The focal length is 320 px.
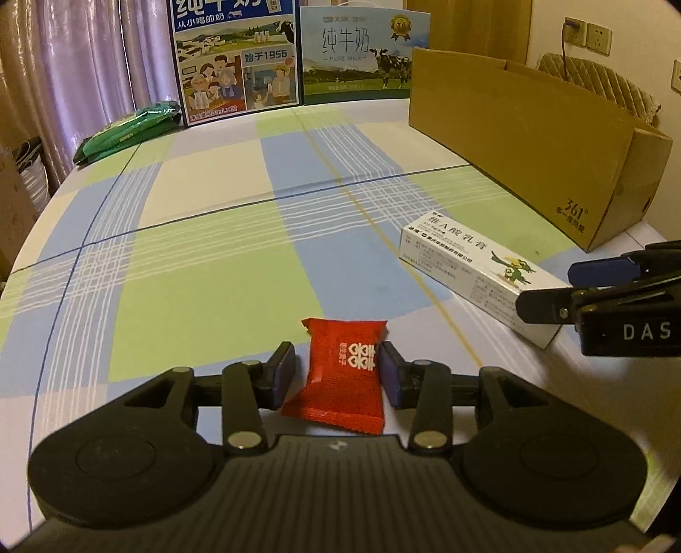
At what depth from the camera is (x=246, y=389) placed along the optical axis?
84mm

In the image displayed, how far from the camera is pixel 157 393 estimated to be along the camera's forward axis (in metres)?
0.079

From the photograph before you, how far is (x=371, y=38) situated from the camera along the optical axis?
47.4 cm

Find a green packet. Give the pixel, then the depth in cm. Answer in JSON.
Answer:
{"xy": [128, 132], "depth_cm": 41.4}

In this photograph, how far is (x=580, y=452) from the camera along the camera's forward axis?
4.4cm

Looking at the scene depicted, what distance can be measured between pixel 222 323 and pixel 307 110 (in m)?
0.445

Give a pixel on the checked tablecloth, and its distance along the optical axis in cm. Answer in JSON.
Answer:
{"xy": [204, 264], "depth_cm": 22.5}

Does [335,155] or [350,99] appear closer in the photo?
[335,155]

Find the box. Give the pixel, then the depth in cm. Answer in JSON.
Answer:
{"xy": [477, 272], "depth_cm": 18.2}

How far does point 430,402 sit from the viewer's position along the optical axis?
0.252ft

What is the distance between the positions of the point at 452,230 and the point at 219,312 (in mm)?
165

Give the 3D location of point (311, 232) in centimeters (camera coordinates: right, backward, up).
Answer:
(-2.4, -25.4, 3.2)

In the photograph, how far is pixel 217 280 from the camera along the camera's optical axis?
0.699 ft

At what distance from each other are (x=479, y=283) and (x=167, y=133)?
0.542m

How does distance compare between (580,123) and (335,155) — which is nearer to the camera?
(580,123)

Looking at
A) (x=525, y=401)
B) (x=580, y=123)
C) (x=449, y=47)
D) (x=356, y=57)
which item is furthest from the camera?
(x=449, y=47)

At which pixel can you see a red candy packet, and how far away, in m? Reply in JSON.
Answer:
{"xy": [345, 374], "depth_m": 0.141}

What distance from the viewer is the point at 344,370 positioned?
14.3 centimetres

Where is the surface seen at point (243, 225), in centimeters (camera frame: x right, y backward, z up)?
(-8.3, -26.1, 3.9)

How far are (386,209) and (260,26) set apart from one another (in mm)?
414

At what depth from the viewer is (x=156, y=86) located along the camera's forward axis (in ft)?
3.356
